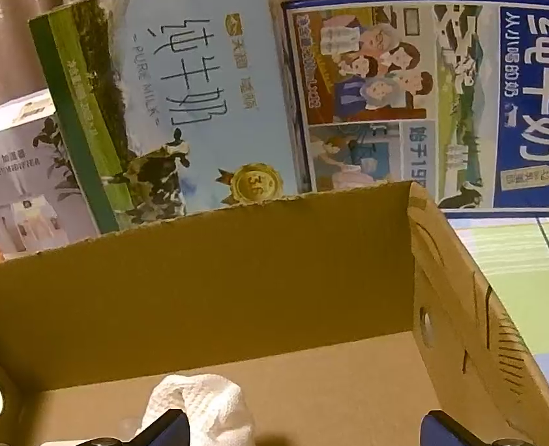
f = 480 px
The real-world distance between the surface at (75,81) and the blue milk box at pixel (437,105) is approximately 0.308m.
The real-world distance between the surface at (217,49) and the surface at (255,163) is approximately 0.103m.
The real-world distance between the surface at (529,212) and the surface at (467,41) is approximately 0.183m.
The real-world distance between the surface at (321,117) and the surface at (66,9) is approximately 0.238m.
